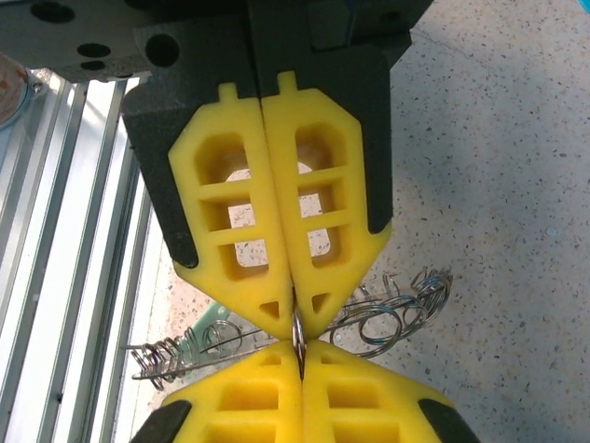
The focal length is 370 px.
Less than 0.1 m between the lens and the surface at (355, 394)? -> Yes.
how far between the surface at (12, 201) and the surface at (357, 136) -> Around 0.287 m.
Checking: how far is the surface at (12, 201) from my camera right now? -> Around 0.263 m.
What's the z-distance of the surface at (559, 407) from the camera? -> Around 0.233 m.
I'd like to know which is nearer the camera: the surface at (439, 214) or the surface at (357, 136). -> The surface at (357, 136).
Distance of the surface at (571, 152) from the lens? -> Around 0.279 m.
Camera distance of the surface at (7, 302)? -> Around 0.245 m.
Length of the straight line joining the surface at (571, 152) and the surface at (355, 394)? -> Around 0.304 m.
